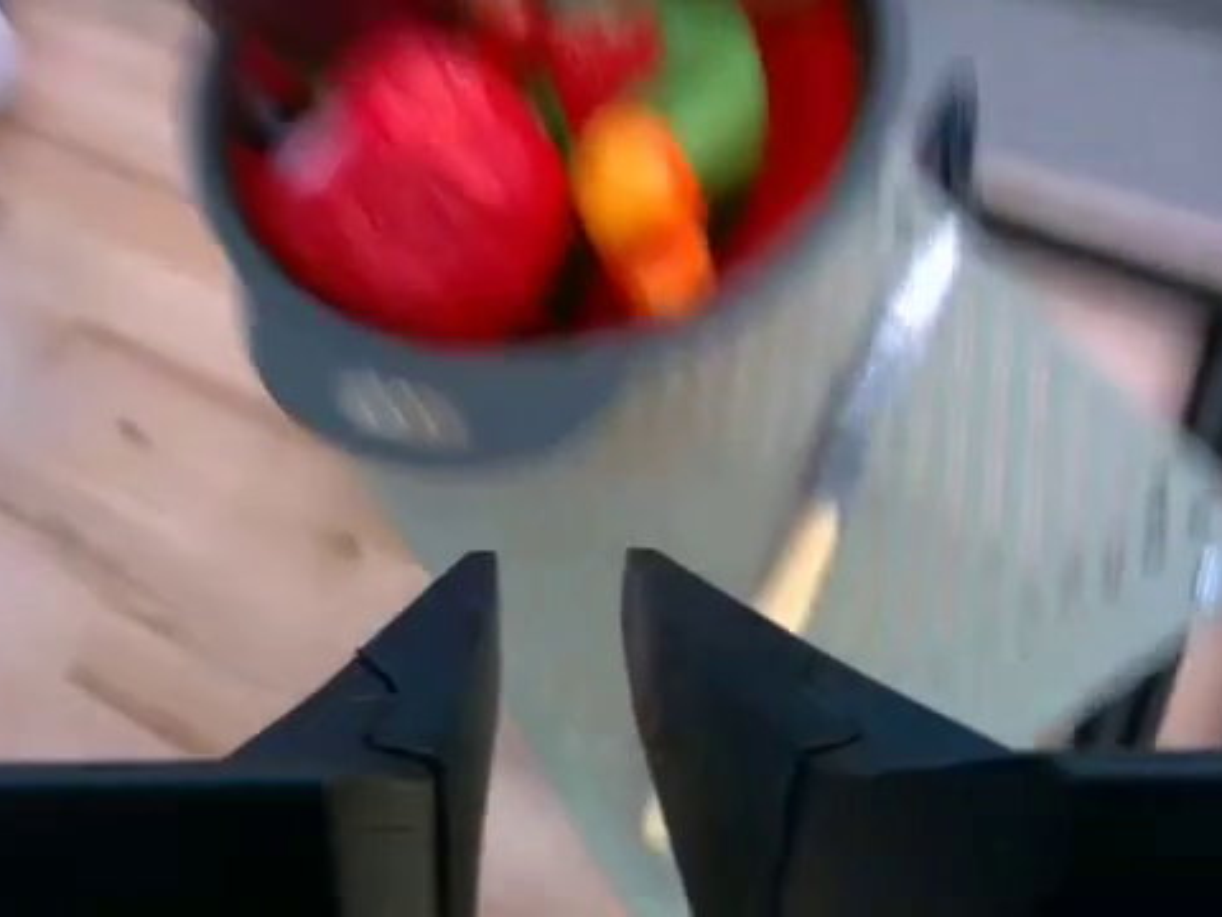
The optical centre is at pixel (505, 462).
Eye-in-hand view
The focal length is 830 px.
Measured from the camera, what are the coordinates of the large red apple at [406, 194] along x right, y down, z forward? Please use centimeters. (-2.3, -6.1, 19.7)
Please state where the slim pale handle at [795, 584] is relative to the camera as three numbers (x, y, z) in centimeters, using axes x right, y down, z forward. (9.0, 4.0, 25.4)
